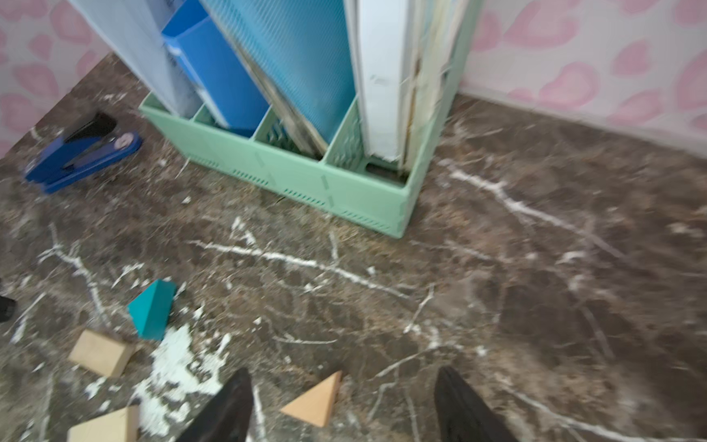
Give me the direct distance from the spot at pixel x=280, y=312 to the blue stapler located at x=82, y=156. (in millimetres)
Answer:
397 mm
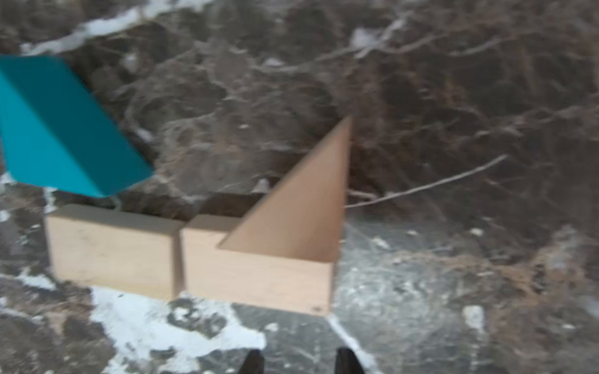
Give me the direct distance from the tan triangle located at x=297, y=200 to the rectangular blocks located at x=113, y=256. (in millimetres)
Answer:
91 mm
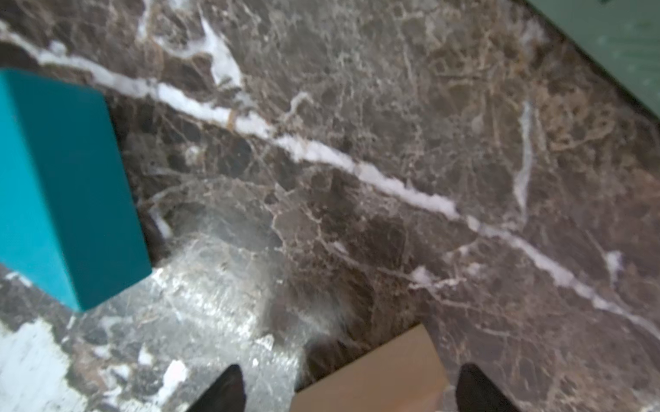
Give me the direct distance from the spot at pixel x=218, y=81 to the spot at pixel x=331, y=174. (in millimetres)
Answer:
46 mm
